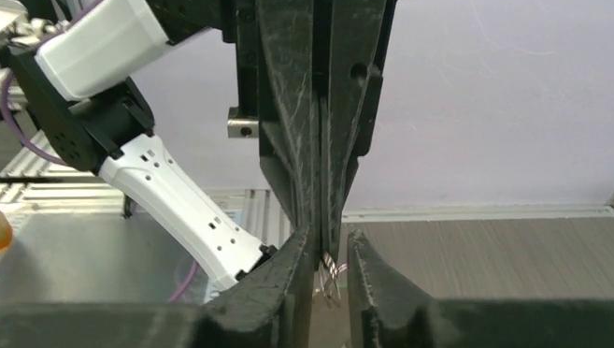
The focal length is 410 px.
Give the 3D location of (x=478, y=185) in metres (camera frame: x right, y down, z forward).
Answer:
(0.356, 0.024, 0.811)

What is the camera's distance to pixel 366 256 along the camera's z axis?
111 millimetres

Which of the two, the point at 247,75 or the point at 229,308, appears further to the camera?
the point at 247,75

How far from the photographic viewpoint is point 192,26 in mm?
283

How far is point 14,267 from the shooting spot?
66.5 centimetres

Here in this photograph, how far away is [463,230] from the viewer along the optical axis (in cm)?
72.9

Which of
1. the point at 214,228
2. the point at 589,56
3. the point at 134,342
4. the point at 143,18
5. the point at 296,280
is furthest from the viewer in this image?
the point at 589,56

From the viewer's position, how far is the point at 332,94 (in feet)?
0.543

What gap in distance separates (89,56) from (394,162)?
548mm

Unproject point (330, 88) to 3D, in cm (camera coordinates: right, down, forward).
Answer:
(1.0, -3.5, 16.6)

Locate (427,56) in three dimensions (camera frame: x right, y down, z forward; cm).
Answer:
(19.6, -19.0, 64.9)

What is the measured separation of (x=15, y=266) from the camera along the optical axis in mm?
667

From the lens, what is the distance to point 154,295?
0.621 meters

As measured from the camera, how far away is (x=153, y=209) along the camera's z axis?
46.1 cm

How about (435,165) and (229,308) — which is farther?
(435,165)

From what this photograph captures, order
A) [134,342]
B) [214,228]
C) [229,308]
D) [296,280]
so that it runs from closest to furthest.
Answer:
[134,342] → [229,308] → [296,280] → [214,228]

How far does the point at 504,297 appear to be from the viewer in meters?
0.611

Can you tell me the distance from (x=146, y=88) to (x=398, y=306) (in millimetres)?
681

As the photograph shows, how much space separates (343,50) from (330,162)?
0.045 m

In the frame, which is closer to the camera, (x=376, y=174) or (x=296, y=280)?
(x=296, y=280)

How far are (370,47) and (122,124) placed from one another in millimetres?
361

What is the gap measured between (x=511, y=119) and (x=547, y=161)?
142mm

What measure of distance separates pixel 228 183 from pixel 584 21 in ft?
2.208
